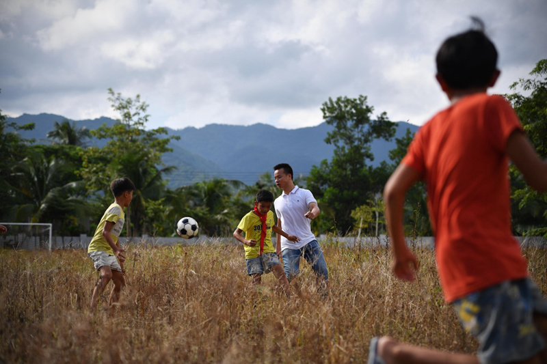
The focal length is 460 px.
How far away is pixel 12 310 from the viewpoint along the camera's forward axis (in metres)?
4.92

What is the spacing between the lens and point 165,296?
17.3 feet

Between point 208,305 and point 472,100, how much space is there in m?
3.42

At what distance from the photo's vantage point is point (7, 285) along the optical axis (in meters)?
5.79

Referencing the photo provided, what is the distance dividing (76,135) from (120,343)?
5477 centimetres

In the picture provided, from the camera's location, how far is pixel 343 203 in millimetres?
44469

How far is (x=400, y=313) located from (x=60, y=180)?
39773 millimetres

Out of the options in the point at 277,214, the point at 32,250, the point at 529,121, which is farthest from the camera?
the point at 529,121

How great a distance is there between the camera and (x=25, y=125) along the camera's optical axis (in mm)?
35969

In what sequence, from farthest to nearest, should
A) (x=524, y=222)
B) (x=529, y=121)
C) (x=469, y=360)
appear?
(x=524, y=222)
(x=529, y=121)
(x=469, y=360)

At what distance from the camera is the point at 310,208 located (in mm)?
6270

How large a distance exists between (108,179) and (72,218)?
3.64m

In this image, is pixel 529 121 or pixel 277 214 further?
pixel 529 121

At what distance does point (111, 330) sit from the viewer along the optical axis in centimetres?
365

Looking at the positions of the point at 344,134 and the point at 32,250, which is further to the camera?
the point at 344,134

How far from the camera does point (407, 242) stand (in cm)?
1048

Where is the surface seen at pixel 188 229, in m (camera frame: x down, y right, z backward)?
(0.95, -1.72, -9.30)

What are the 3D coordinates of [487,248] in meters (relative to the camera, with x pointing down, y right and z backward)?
(0.27, 0.87, -1.88)

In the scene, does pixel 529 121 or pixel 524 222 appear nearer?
pixel 529 121

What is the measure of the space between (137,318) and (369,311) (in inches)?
88.6

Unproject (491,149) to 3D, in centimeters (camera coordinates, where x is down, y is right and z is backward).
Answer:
(-14, 92, -194)

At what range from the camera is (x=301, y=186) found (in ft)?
142

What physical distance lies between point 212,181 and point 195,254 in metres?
32.4
